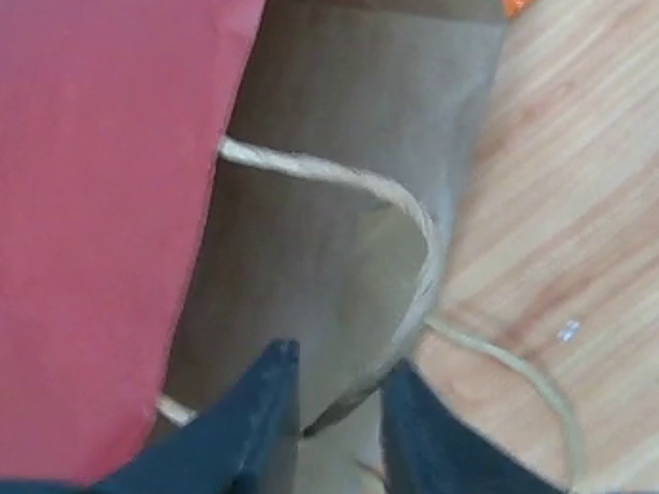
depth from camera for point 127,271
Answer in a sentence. The distance between the camera and point 127,271 comes out to 21.3 centimeters.
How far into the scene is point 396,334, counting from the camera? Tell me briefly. The range from the camera to point 396,334 is 32.4 centimeters.
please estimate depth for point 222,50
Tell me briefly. Looking through the camera, point 222,50 is about 20.6 centimeters away.
